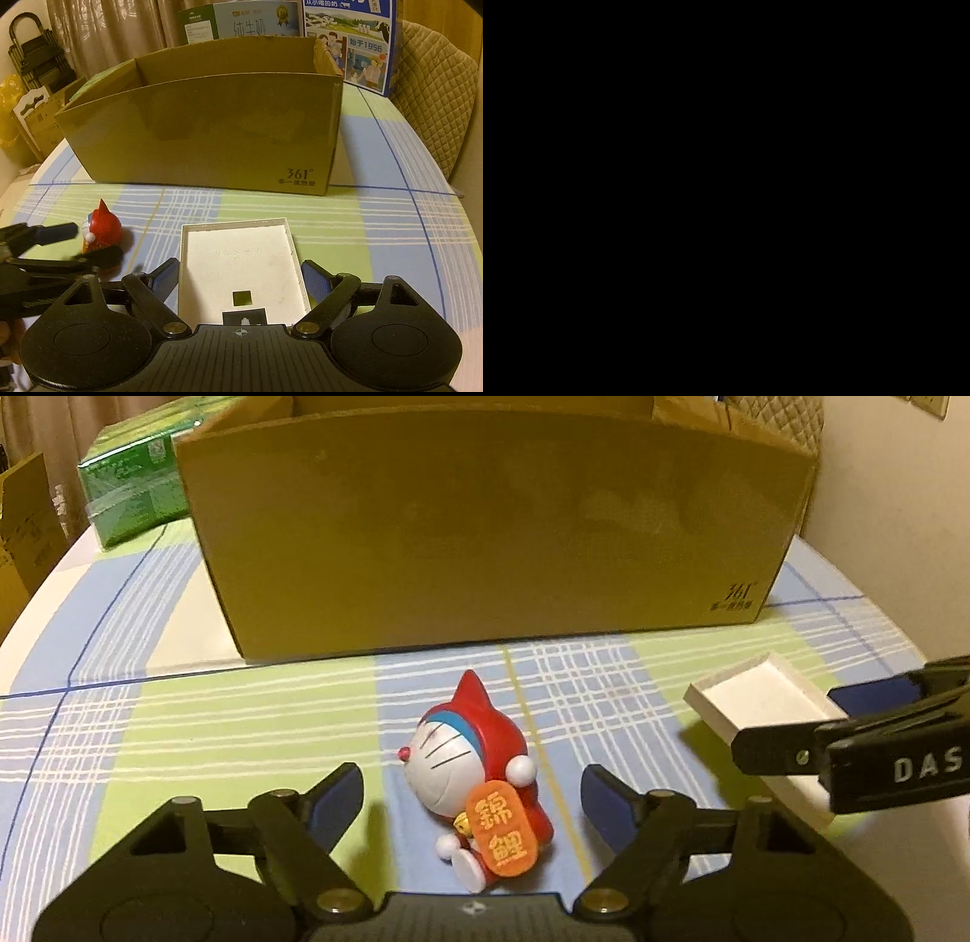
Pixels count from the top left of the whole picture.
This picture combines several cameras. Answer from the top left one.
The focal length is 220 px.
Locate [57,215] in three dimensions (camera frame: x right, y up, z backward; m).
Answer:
(-0.284, -0.010, -0.263)

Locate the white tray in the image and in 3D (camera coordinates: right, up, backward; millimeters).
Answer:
(242,259), at (1, -33, -145)

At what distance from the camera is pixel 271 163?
0.674 ft

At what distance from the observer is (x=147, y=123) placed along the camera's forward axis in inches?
7.53

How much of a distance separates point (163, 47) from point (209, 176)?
141.3 centimetres

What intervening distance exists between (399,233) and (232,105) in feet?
0.637

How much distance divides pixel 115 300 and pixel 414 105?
2.369 ft

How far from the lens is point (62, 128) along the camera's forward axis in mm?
215

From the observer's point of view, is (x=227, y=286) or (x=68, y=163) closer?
(x=227, y=286)

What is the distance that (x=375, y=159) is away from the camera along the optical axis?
0.253m

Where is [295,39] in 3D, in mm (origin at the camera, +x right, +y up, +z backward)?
(81, 251, -259)

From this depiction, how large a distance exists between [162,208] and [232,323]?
165mm

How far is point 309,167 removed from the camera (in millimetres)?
199

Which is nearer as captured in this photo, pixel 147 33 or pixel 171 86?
pixel 171 86

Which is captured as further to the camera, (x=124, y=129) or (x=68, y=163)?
(x=68, y=163)

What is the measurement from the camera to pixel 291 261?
0.145 m

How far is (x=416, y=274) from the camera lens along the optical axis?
5.97 inches

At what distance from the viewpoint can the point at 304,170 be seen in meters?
0.203
